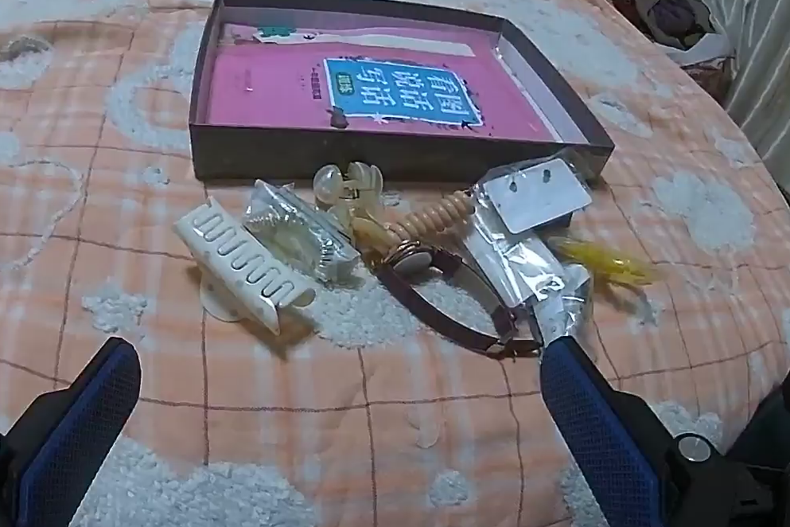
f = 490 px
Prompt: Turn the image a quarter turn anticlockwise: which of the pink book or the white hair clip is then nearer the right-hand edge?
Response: the white hair clip

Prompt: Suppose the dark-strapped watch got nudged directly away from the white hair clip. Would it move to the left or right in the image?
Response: right

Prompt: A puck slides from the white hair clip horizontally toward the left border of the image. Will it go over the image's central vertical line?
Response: no

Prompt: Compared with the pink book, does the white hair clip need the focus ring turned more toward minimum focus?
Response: yes

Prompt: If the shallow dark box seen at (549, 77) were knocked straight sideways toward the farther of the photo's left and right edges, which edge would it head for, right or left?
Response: left

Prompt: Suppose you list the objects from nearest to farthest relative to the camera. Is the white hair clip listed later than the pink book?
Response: no

